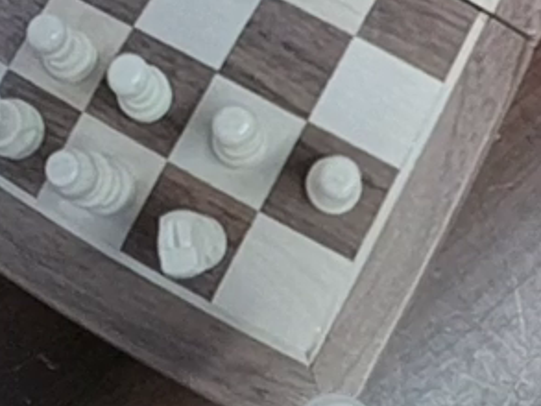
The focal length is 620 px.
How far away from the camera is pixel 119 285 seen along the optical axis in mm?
178

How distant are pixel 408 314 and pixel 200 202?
7.8 cm

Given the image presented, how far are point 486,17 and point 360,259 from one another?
0.085 m

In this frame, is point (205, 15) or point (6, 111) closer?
point (6, 111)

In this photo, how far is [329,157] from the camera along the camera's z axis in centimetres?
17.5

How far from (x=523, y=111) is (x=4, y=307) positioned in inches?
7.64

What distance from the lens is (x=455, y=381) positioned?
0.649 ft

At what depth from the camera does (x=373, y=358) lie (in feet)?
0.575

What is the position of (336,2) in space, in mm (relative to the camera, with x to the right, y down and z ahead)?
(20, -61, 182)

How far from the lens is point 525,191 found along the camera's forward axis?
0.202 metres

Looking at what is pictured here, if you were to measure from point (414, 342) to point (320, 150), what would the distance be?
0.238 feet

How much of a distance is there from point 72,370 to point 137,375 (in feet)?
0.075

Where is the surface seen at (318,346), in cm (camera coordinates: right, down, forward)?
(1.3, 4.1, 17.6)

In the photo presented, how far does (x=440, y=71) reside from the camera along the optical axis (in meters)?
0.179

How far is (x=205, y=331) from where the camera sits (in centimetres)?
17.7

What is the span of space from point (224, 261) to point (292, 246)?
2.0 centimetres

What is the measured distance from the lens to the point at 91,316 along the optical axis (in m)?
0.178

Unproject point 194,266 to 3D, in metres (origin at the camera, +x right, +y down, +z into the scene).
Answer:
(-0.018, 0.015, 0.144)

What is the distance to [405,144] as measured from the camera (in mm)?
178
